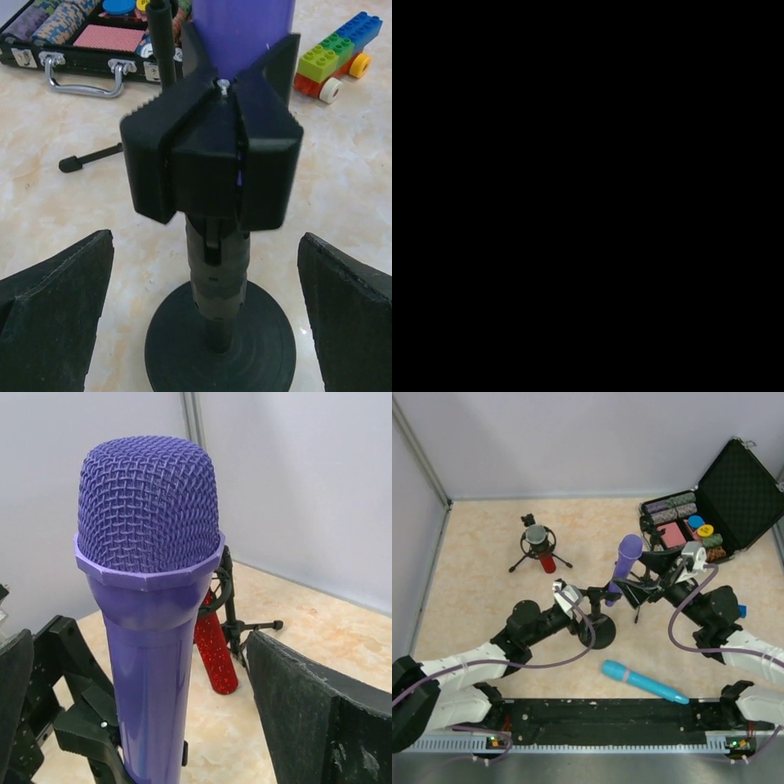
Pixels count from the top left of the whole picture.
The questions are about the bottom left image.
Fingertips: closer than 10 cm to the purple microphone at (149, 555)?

yes

